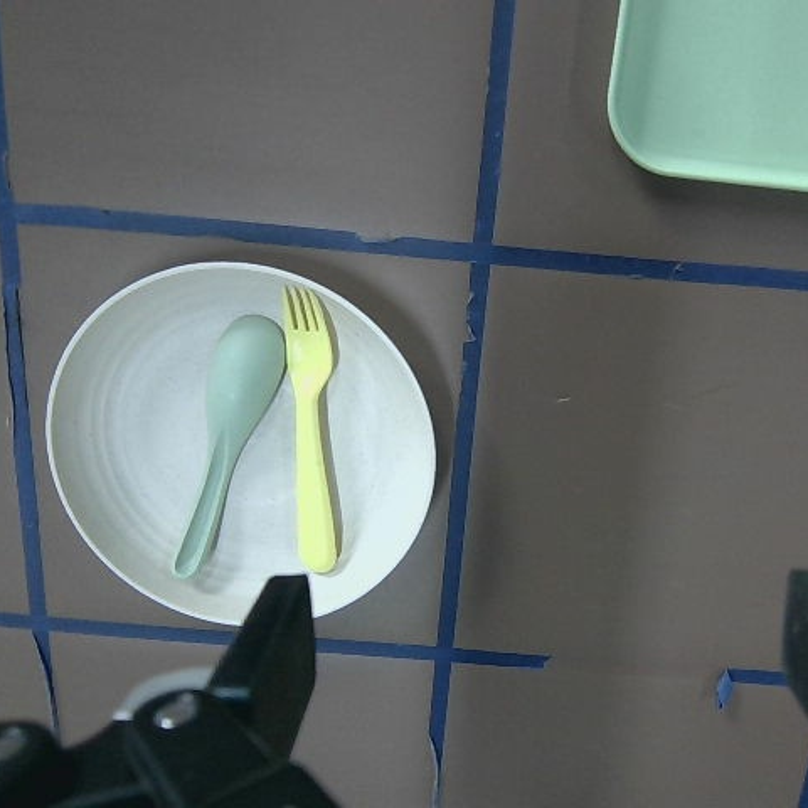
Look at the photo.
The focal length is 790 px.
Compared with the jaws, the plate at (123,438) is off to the left.
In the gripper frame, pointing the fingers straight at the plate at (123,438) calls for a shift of 0.212 m to the left and 0.034 m down.
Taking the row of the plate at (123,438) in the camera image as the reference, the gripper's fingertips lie below it.
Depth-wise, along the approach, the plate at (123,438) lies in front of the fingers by 0.253 m.
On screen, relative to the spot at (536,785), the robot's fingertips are higher.
